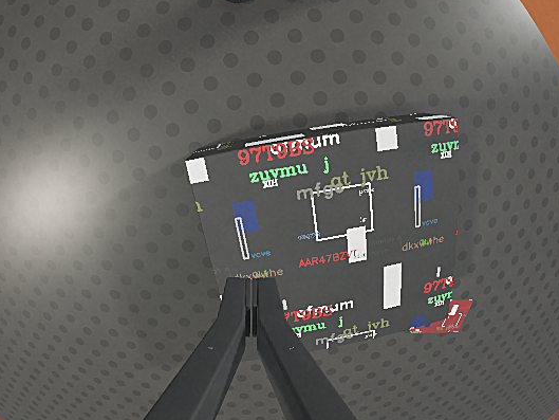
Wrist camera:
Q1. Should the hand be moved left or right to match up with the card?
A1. right

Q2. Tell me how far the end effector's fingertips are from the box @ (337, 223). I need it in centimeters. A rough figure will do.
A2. 15

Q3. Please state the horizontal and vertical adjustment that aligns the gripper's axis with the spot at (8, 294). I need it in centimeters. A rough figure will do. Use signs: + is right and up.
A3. [-34, -16]

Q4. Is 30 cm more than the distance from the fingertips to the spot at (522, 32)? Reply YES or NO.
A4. NO

